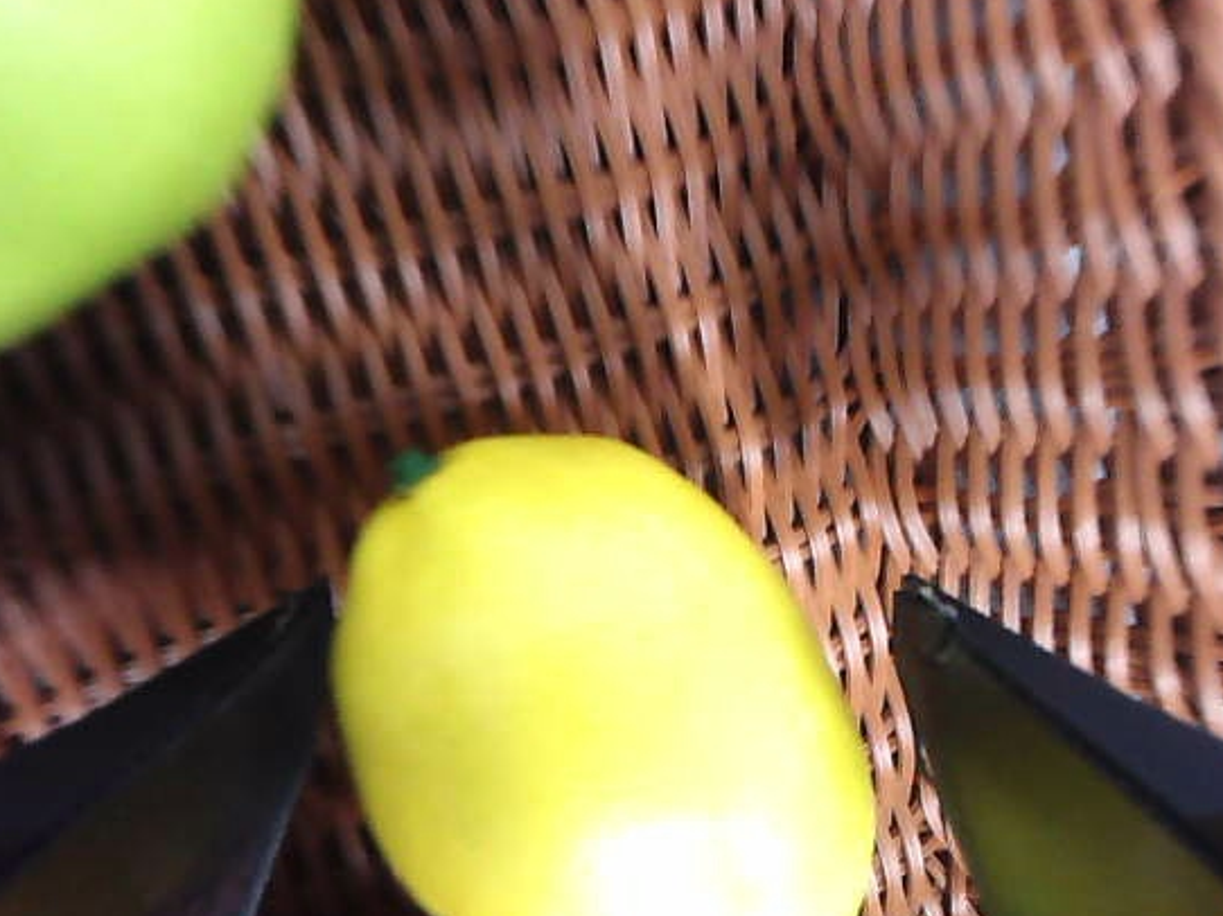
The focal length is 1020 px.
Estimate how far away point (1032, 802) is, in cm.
10.1
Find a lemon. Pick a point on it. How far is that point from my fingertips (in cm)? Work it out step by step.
Where the fingertips would meet: at (616, 614), depth: about 13.3 cm
Lemon: at (601, 725), depth: about 10.5 cm
Forward = object depth - fingertip depth = 10.5 - 13.3 = -2.8 cm
Right of the fingertips: about -0.2 cm
Down from the fingertips: about 0.6 cm
Straight-line distance = sqrt(forward^2 + right^2 + down^2) = sqrt((-2.8)^2 + (-0.2)^2 + 0.6^2) = 2.9 cm
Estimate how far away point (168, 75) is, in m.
0.082
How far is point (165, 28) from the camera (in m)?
0.079
